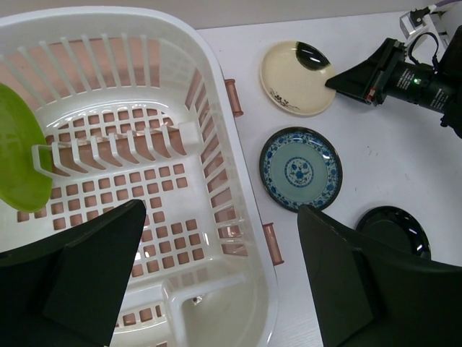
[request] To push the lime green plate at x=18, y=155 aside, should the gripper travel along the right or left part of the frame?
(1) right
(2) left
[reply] (2)
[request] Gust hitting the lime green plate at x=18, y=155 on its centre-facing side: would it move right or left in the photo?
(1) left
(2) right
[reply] (1)
